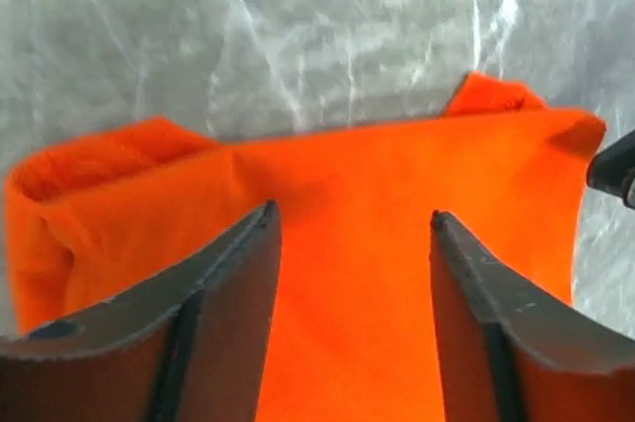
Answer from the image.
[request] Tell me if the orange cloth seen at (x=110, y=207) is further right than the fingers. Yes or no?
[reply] no
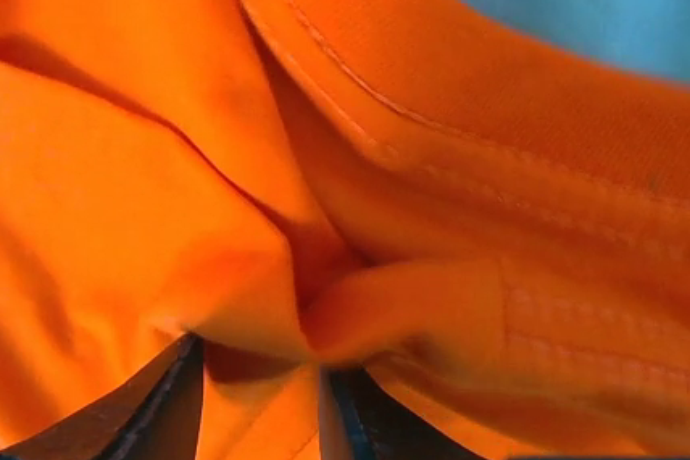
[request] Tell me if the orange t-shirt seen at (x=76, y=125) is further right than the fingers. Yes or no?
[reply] no
